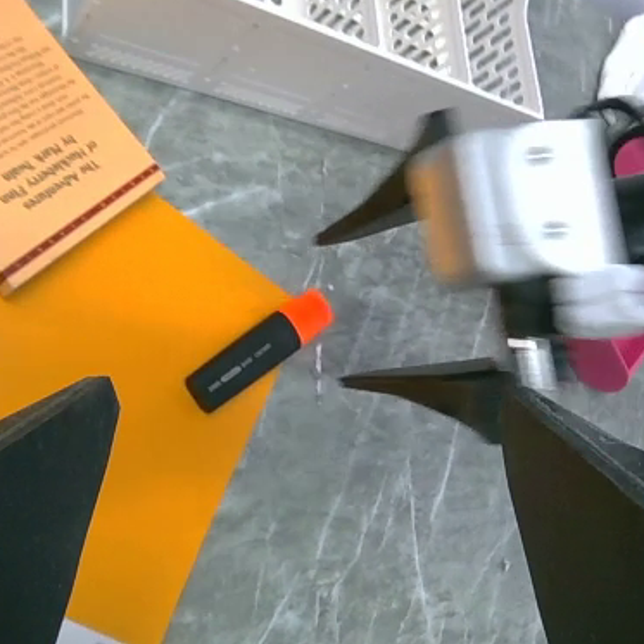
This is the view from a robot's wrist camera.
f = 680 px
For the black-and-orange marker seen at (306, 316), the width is 26 mm.
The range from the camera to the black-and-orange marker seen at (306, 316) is 416 mm.
